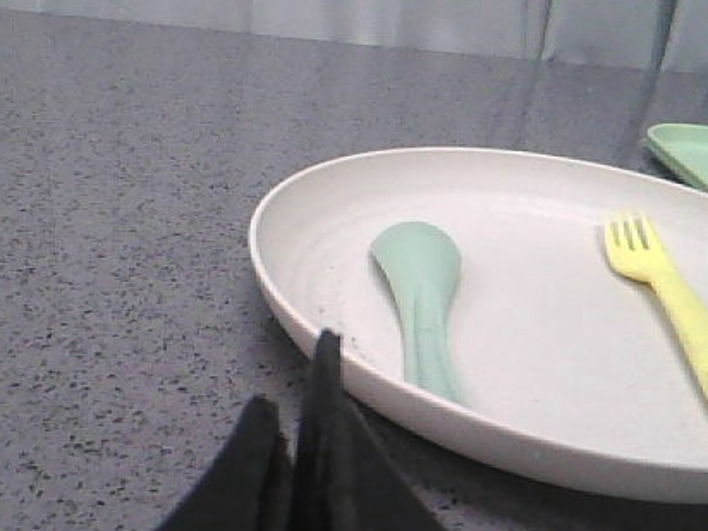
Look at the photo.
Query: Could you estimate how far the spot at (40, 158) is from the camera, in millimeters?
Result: Estimated at 414 millimeters.
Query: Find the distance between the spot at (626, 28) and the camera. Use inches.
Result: The depth is 29.9 inches.
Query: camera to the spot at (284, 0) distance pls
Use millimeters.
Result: About 730 millimeters from the camera.
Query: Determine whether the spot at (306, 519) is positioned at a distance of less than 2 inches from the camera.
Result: No
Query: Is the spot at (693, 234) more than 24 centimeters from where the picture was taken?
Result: Yes
